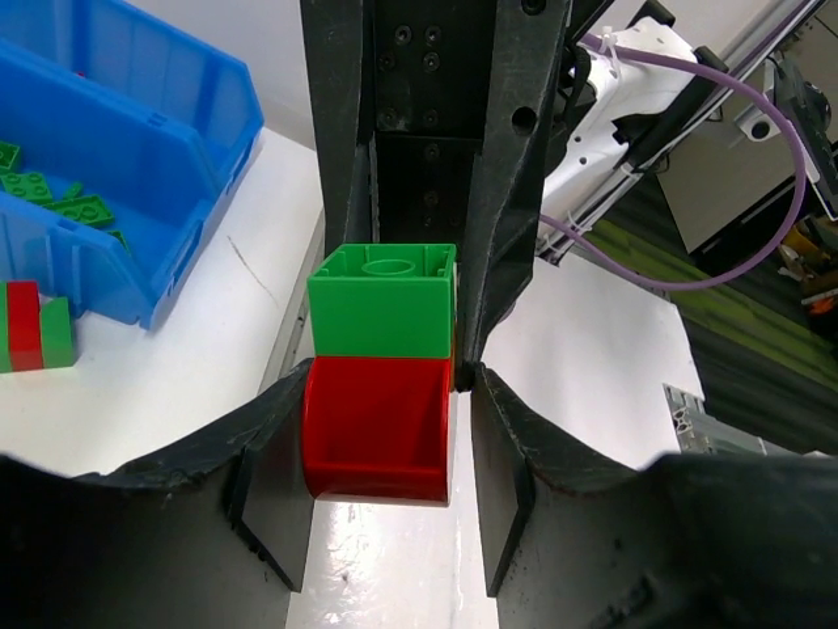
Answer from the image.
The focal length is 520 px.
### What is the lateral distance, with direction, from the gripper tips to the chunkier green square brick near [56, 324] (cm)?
About 28 cm to the left.

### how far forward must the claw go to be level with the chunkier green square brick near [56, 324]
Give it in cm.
16 cm more.

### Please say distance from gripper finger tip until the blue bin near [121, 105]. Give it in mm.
That's about 433 mm.

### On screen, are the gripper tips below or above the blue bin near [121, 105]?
In the picture, the gripper tips are below the blue bin near [121, 105].

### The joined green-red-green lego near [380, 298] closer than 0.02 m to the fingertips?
No

